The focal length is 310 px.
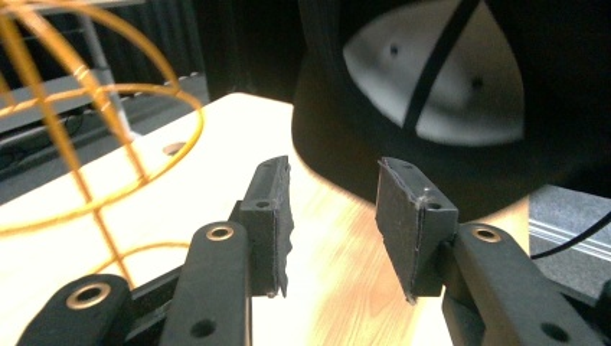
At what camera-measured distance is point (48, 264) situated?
1.092 ft

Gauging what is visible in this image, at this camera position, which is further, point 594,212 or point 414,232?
point 594,212

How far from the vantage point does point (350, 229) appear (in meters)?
0.374

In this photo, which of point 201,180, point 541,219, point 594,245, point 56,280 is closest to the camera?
point 56,280

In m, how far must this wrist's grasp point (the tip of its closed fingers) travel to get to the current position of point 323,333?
0.206

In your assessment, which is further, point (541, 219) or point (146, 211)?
point (541, 219)

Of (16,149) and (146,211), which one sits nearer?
(146,211)

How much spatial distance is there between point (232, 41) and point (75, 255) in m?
1.276

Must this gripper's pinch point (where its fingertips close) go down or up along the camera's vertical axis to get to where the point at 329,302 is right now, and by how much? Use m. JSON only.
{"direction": "down", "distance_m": 0.114}

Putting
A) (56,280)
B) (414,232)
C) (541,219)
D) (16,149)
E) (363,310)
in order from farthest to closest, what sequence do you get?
1. (16,149)
2. (541,219)
3. (56,280)
4. (363,310)
5. (414,232)

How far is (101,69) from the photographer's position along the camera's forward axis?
156.4 centimetres

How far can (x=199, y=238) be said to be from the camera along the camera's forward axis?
0.068 metres

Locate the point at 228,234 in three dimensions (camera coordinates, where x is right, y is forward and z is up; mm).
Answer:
(-17, 69, -13)

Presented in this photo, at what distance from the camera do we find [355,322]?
27.9cm

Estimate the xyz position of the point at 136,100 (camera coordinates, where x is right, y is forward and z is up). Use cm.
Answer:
(-124.0, 227.6, 53.6)

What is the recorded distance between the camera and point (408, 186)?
85mm

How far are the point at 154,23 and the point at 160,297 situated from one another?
258.7 cm

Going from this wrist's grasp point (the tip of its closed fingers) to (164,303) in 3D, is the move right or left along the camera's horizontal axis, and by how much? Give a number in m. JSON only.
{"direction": "left", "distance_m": 0.038}

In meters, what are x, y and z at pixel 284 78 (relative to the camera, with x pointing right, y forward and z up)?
(-0.099, 1.470, 0.446)

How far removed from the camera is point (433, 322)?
0.279 m

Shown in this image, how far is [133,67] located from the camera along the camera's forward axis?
2175 mm

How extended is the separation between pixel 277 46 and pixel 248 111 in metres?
0.843

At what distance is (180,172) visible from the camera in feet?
1.553

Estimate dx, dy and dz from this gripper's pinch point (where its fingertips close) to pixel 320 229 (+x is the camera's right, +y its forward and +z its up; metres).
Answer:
(0.008, 0.260, -0.060)

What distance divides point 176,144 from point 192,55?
2330mm

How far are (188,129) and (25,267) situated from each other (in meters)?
0.325

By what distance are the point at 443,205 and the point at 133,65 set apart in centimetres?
254.8
